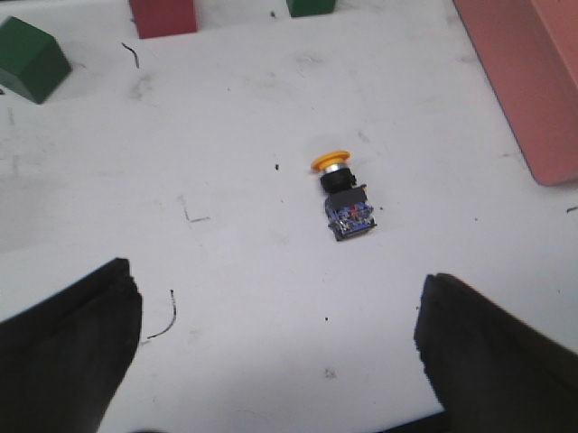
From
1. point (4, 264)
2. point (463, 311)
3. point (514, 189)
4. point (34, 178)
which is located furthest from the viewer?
point (514, 189)

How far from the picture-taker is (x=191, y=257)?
0.381 m

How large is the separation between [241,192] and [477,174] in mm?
232

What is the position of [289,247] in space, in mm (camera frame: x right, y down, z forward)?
(0, 46, 393)

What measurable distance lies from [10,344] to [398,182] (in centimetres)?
39.0

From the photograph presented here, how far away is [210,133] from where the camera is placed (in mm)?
425

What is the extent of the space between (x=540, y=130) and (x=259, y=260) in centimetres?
28.9

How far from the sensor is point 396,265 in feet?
1.307

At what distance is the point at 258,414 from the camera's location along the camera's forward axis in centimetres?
34.5

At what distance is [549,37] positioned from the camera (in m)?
0.384

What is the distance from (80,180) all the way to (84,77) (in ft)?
0.360

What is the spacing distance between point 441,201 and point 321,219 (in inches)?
4.66

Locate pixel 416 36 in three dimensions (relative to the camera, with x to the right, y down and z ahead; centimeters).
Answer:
(14.0, -17.7, 49.2)

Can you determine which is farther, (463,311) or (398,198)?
(398,198)

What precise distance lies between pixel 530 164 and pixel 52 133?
0.457m

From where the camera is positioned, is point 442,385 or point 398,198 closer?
point 442,385

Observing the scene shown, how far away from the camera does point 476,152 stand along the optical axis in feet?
1.467

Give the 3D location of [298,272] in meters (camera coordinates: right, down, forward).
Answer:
(0.008, 0.067, 0.386)

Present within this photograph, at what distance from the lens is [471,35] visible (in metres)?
0.491

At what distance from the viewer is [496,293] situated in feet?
1.306

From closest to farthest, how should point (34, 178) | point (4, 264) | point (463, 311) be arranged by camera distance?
1. point (463, 311)
2. point (4, 264)
3. point (34, 178)

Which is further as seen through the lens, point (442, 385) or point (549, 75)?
point (549, 75)

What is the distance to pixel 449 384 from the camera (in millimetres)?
95
